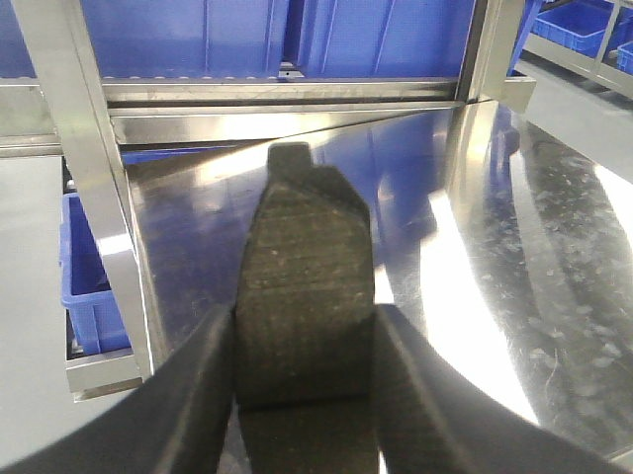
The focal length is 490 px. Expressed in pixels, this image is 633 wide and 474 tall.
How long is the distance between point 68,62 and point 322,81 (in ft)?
1.164

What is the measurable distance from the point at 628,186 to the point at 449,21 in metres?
0.378

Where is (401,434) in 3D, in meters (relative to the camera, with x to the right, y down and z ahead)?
(0.017, 0.038, 0.086)

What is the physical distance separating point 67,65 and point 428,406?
580 millimetres

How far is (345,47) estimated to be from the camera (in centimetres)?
76.6

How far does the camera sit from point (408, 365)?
0.088 m

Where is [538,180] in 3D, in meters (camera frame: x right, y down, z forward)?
(0.298, -0.046, 0.622)

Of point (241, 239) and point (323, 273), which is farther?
point (241, 239)

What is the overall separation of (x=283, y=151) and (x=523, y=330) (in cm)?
38.4

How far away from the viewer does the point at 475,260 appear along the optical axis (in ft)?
1.643

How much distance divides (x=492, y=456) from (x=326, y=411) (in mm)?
64

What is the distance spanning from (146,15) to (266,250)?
66.5cm

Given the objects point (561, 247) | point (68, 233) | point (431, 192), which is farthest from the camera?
point (68, 233)

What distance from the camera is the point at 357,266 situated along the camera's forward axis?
11.1 cm

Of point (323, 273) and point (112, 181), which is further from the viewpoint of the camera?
point (112, 181)

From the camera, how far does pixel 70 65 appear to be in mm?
545

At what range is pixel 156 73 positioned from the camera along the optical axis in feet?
2.380

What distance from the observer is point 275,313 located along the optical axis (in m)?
0.111

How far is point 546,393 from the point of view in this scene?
381 mm

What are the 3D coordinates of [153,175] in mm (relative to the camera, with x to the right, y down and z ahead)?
(-195, -53, 635)

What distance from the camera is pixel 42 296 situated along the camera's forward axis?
1.467 meters

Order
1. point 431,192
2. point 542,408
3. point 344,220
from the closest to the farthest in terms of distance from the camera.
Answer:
point 344,220 < point 542,408 < point 431,192

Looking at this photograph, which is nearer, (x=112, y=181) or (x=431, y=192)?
(x=431, y=192)
